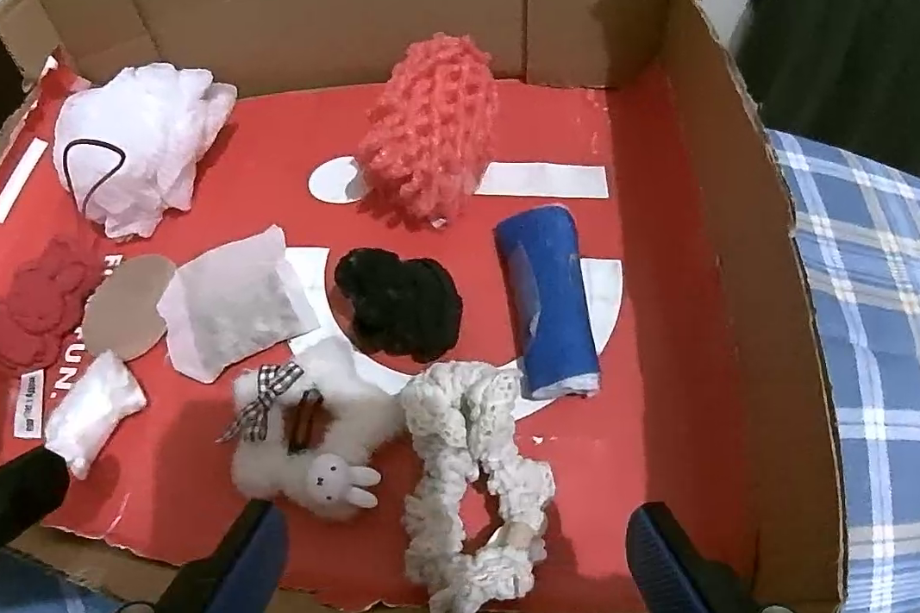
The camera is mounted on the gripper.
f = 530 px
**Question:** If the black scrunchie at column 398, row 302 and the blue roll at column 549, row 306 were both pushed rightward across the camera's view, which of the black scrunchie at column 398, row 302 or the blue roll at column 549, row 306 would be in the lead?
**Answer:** the blue roll

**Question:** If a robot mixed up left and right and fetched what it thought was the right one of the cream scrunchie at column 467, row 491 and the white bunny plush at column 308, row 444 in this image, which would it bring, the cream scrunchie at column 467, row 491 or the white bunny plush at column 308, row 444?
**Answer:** the white bunny plush

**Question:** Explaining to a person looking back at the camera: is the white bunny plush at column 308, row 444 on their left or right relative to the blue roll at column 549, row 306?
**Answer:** right

